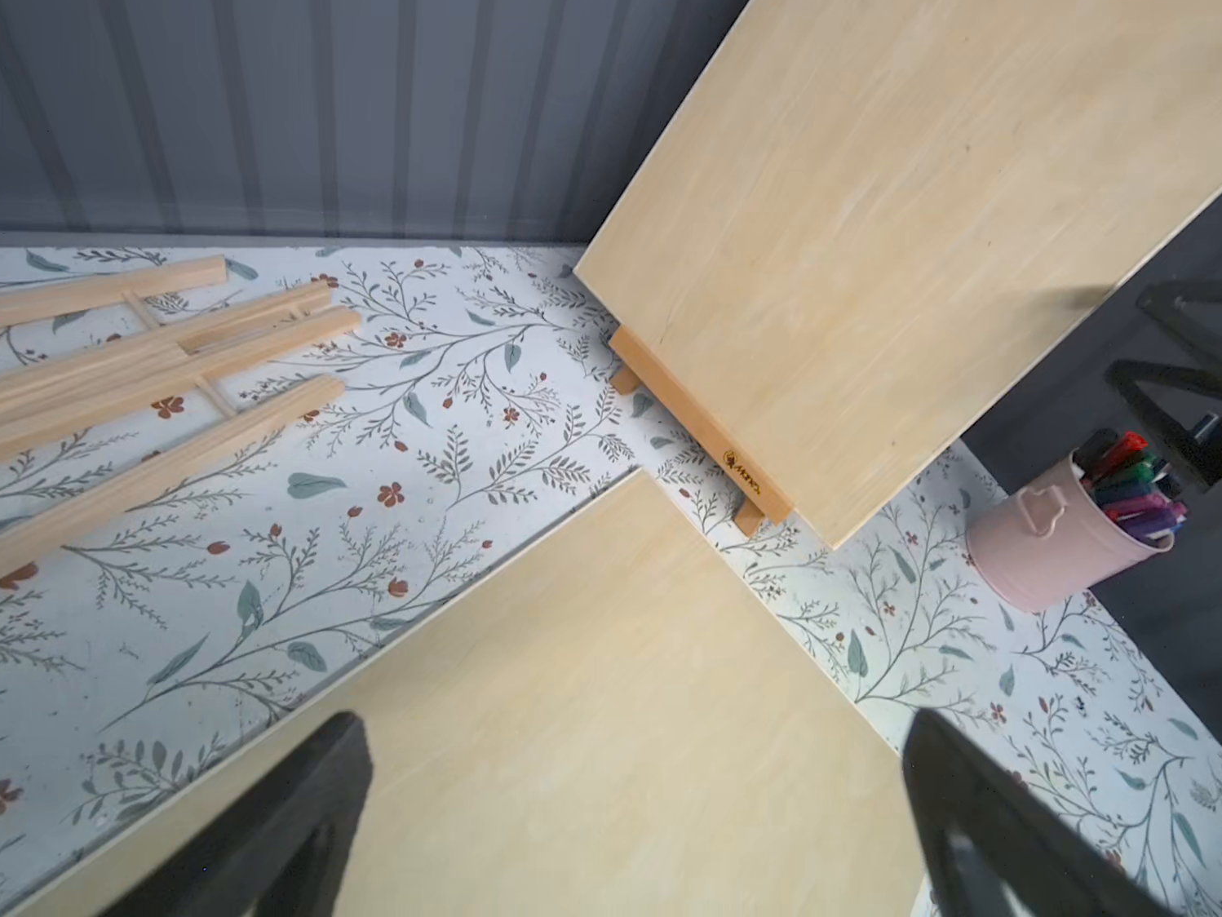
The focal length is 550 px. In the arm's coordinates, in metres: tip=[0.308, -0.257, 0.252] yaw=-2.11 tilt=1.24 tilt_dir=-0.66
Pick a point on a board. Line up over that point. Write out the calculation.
Board: pixel (961, 119)
Spot straight below the gripper: (467, 886)
Gap right in the image ≈ 0.196 m
Gap up in the image ≈ 0.325 m
Image right, in the arm's axes = (cos(yaw), sin(yaw)) = (cos(-2.11), sin(-2.11)) = (-0.513, -0.858)
Image up, in the arm's axes = (-sin(yaw), cos(yaw)) = (0.858, -0.513)
Move = gap right · image right + gap up · image up = 0.196 · (-0.513, -0.858) + 0.325 · (0.858, -0.513) = (0.178, -0.335) m
New position = tip + move = (0.308, -0.257) + (0.178, -0.335) = (0.486, -0.592) m
Length of the move = √(0.178² + (-0.335)²) = 0.379 m
Already lined up (within 0.02 m)? 0.379 ≥ 0.02, so no
